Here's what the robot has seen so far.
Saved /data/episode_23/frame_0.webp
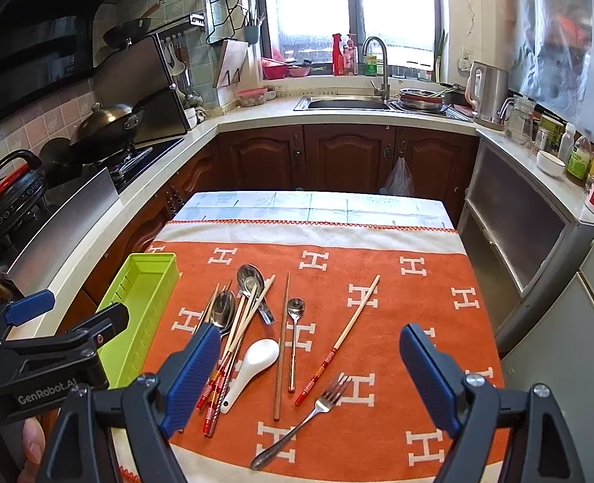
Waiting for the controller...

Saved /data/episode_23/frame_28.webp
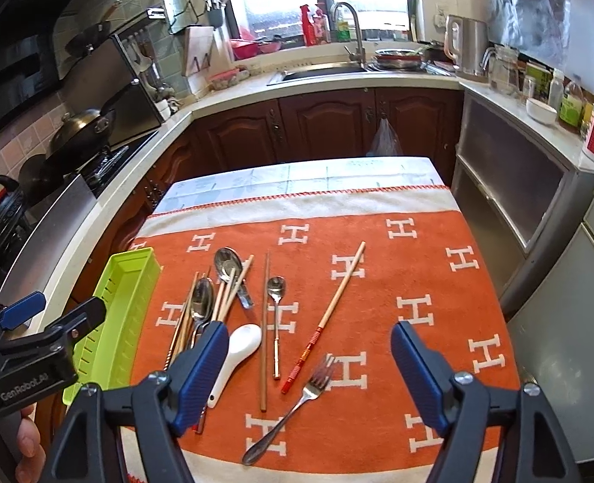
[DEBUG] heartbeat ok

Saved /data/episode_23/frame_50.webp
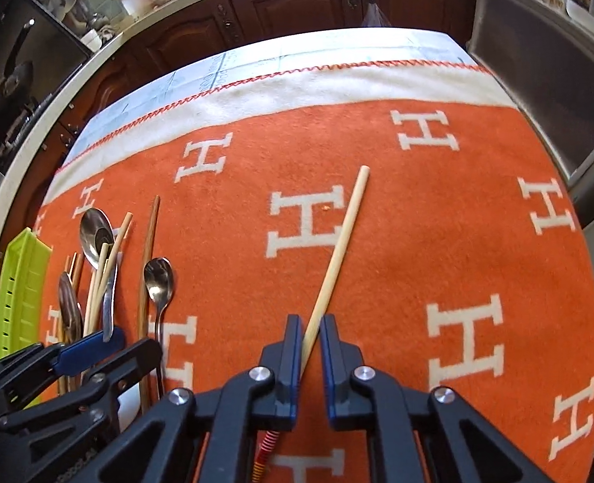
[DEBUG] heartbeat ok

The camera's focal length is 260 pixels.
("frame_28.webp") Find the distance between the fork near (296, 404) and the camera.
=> 9.5 inches
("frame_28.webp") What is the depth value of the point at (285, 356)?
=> 11.3 inches
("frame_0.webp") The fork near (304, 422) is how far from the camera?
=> 9.7 inches
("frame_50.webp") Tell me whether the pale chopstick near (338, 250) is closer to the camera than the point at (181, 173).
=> yes
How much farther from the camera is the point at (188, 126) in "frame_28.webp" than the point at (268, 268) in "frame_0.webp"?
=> 17.1 inches
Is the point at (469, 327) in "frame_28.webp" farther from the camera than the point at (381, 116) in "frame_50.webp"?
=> yes
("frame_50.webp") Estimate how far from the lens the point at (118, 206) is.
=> 8.1 inches
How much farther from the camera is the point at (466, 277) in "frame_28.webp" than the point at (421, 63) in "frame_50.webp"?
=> 4.1 inches
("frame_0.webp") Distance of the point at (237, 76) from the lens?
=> 43.9 inches
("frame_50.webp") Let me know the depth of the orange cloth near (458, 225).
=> 5.1 inches
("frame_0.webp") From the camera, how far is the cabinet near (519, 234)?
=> 23.9 inches
